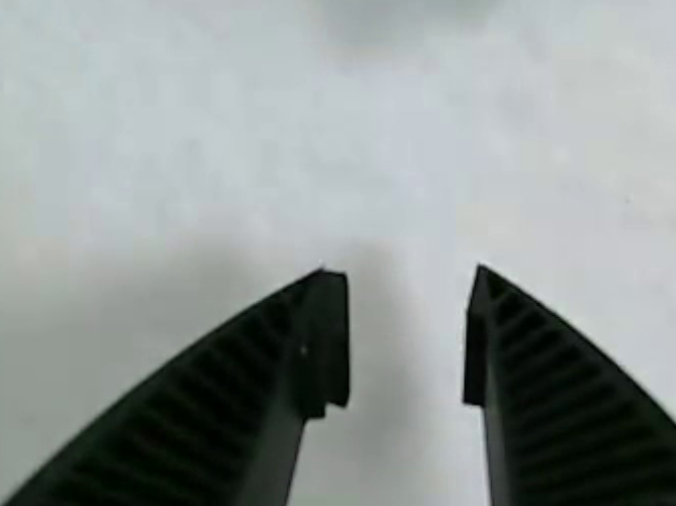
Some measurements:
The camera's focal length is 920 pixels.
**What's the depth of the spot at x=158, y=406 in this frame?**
Approximately 10.7 centimetres.

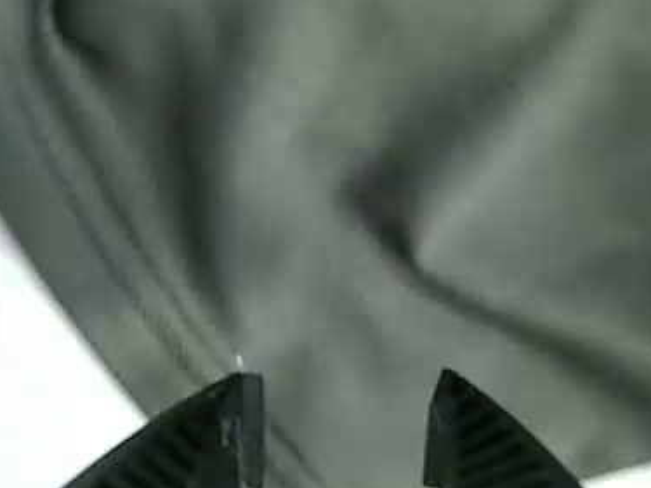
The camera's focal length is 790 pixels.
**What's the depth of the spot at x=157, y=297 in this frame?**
Approximately 16.1 centimetres.

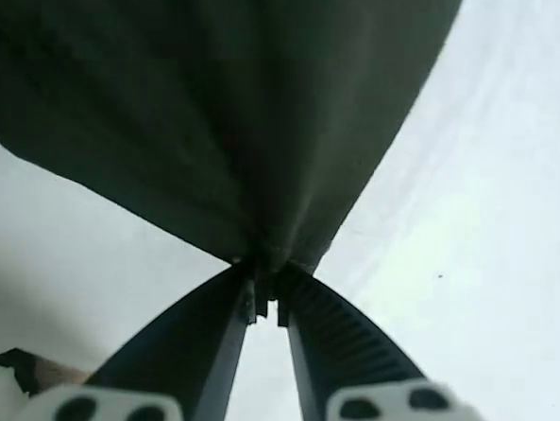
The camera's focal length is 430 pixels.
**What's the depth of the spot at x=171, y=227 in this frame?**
Approximately 14.2 centimetres.

